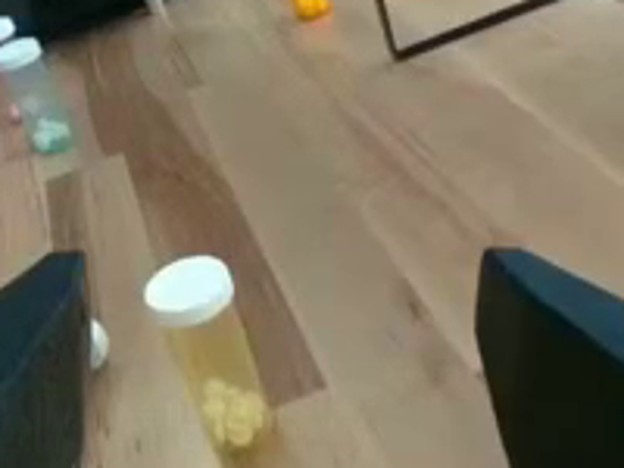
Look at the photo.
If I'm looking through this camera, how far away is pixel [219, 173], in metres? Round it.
Around 0.49 metres.
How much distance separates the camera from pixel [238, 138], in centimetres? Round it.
Roughly 51 centimetres.
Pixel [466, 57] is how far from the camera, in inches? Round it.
Roughly 21 inches.
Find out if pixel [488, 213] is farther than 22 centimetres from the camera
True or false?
true
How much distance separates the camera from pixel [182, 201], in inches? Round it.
Approximately 19 inches.
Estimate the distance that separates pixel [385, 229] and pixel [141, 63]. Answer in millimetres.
The distance is about 275 millimetres.
